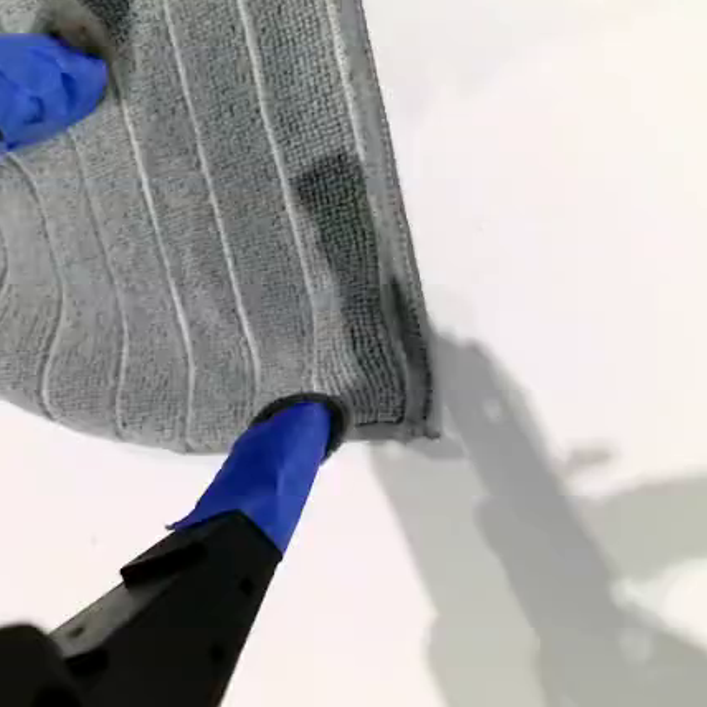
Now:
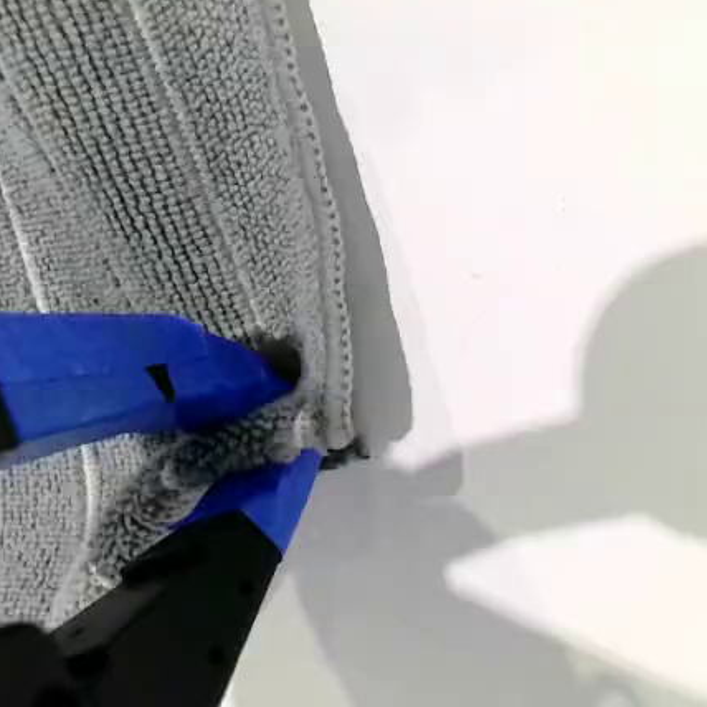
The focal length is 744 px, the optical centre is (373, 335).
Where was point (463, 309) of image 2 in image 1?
[509, 313]
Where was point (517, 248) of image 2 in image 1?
[550, 269]
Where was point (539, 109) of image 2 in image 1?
[566, 166]
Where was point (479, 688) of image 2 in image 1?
[514, 621]
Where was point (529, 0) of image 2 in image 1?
[560, 88]
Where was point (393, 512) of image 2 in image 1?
[454, 470]
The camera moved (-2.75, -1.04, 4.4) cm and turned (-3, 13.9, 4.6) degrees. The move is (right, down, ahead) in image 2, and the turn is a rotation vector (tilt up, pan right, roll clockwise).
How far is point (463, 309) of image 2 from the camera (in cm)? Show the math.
Same point in image 1: (509, 313)
Lens distortion: small
Corrected for the turn = (509, 313) rotated by (3, -13.9, -4.6) degrees = (324, 271)
Disparity in x = 324 - 463 = -139 px
Pixels from centre = 324 - 373 = -49 px
Depth = (focal length × move right - pixels from centre × move ahead) / disparity = (744 × (-2.75) - (-49) × 4.4) / (-139) = (-2046 - (-215.6)) / (-139) = -1830.4 / (-139) = 13.2 cm
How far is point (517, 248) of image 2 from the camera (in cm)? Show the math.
Same point in image 1: (550, 269)
Lens distortion: small
Corrected for the turn = (550, 269) rotated by (3, -13.9, -4.6) degrees = (360, 225)
Disparity in x = 360 - 517 = -157 px
Pixels from centre = 360 - 373 = -13 px
Depth = (focal length × move right - pixels from centre × move ahead) / disparity = (744 × (-2.75) - (-13) × 4.4) / (-157) = (-2046 - (-57.2)) / (-157) = -1988.8 / (-157) = 12.7 cm
